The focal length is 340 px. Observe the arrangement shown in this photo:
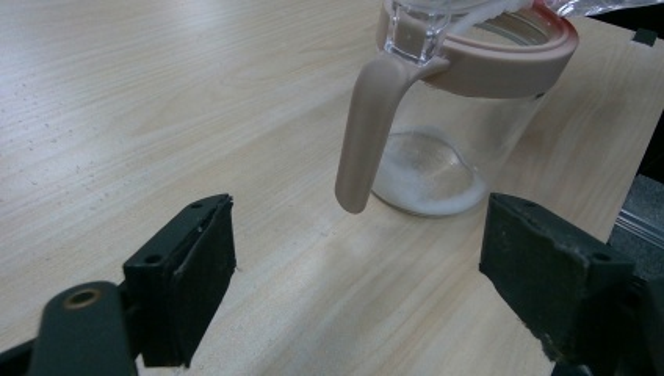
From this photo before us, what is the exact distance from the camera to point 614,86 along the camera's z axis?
0.32 meters

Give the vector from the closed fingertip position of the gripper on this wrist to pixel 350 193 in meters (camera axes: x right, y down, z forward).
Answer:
(-0.002, -0.005, 0.034)

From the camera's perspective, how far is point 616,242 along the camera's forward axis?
3.157 ft

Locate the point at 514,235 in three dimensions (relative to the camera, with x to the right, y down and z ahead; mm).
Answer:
(46, 12, 85)

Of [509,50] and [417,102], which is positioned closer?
[509,50]

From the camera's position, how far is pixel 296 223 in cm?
18.0

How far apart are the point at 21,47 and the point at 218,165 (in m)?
0.22

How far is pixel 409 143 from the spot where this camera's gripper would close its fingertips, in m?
0.06

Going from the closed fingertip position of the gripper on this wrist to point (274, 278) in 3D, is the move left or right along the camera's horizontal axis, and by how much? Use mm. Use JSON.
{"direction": "left", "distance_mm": 36}

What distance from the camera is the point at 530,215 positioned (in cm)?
8.3

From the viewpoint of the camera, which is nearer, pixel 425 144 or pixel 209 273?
pixel 209 273

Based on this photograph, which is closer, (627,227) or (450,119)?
(450,119)

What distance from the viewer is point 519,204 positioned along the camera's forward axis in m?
0.09

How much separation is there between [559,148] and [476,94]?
16.5cm

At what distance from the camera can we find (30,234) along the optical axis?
0.16m

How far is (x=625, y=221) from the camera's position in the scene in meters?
1.01

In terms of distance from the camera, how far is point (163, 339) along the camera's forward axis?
2.58 inches

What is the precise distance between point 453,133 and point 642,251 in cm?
116.0

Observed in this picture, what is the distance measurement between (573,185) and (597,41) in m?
0.29

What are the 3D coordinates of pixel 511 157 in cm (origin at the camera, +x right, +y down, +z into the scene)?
(12.4, -2.1, 23.5)

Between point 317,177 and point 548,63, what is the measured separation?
0.413 feet

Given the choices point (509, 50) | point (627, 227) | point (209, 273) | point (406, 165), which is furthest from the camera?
point (627, 227)

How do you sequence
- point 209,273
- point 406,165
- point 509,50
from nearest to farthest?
point 209,273 < point 509,50 < point 406,165

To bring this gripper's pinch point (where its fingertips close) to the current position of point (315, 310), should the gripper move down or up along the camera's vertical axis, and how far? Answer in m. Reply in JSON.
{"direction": "down", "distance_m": 0.046}

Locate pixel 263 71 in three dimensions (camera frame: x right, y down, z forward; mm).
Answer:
(-57, -97, 281)

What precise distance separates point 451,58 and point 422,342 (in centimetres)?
11.4

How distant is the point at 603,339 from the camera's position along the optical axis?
6.8 cm
